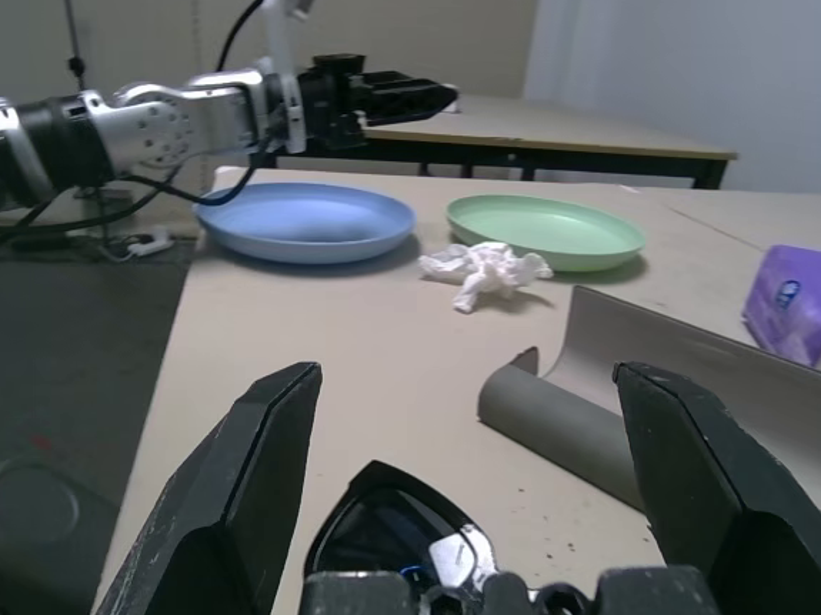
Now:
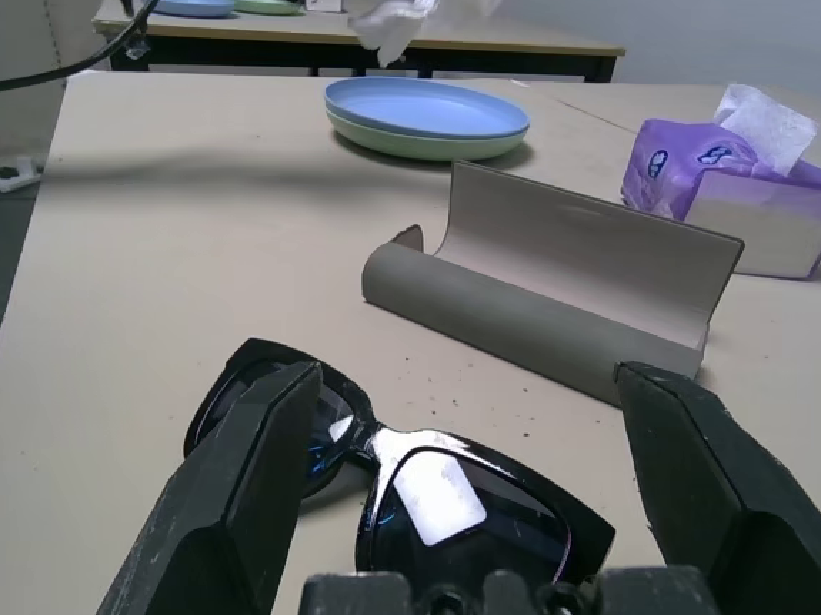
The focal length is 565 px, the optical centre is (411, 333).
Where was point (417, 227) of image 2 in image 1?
[535, 349]
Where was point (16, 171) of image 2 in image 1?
[152, 238]
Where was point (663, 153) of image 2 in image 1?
[794, 283]
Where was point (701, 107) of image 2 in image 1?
out of view
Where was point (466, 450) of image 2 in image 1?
out of view
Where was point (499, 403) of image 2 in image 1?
[617, 552]
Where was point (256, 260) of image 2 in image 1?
[376, 369]
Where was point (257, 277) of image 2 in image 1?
[377, 387]
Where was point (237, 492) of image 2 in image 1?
on the gripper
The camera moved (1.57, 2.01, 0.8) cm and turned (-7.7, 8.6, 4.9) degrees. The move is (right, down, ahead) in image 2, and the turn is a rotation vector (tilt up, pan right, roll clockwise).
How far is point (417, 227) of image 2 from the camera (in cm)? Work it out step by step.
In image 1: (535, 349)
Lens distortion: small
Without the rotation = (535, 349) rotated by (7.7, -8.6, -4.9) degrees = (446, 266)
Parallax in y = 266 − 227 = 39 px
Pixels from centre = 266 − 333 = -67 px
Depth = (focal length × move down − pixels from centre × move ahead) ÷ parallax = (565 × 2.01 − (-67) × 0.8) ÷ 39 = (1135.65 − (-53.6)) ÷ 39 = 1189.25 ÷ 39 = 30.5 cm
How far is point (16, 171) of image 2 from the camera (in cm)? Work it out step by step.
In image 1: (152, 238)
Lens distortion: small
Without the rotation = (152, 238) rotated by (7.7, -8.6, -4.9) degrees = (18, 175)
Parallax in y = 175 − 171 = 4 px, too small to triangulate
Estimated depth ≈ 222.6 cm
